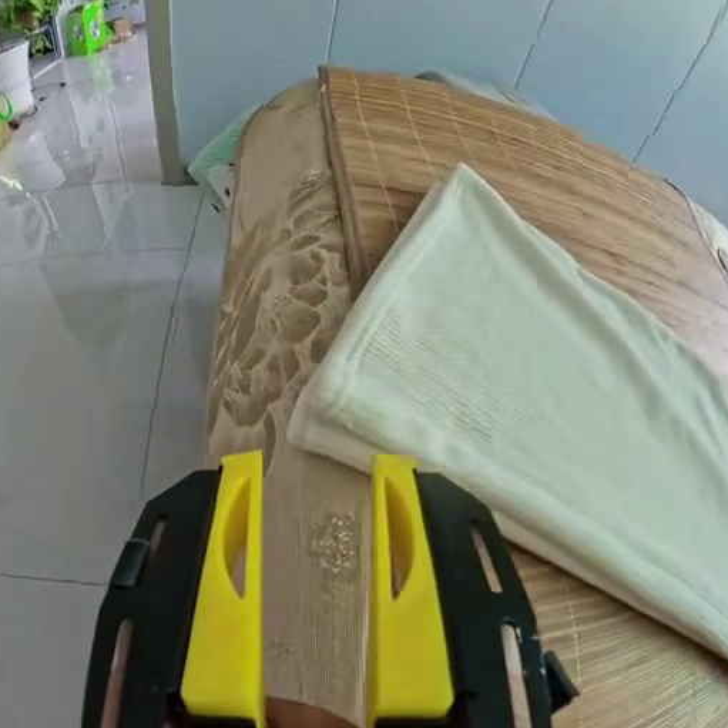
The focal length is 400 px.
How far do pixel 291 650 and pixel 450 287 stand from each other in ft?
1.034

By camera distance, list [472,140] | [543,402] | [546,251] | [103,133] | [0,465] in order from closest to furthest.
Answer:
1. [543,402]
2. [546,251]
3. [472,140]
4. [0,465]
5. [103,133]

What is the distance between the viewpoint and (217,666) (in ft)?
0.172

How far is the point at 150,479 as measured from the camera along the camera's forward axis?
2.863ft

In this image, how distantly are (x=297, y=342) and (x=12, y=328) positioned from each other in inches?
50.58

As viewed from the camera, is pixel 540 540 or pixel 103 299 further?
pixel 103 299

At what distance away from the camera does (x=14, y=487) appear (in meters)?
0.753

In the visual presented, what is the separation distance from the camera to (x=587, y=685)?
20.8cm

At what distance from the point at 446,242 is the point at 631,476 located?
27.6cm

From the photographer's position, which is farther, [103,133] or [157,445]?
[103,133]

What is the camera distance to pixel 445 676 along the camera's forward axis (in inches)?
2.17

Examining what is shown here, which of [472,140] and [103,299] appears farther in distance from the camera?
[103,299]

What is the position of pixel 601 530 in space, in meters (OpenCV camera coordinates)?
(0.186, 0.115, 0.261)

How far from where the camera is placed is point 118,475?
85.5cm

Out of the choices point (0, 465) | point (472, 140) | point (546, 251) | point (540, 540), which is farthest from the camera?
point (0, 465)

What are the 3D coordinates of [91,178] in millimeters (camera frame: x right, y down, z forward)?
(-1206, -944, 1545)

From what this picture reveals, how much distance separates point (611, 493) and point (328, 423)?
24.1 centimetres

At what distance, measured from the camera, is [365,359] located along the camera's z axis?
0.283 metres

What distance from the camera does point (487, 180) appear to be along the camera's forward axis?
1.799ft

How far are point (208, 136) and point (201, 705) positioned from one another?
1727 mm

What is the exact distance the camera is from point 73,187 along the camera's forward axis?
149.2cm

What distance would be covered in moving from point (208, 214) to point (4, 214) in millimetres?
988

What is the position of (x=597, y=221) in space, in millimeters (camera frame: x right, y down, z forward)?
(380, -249, 597)
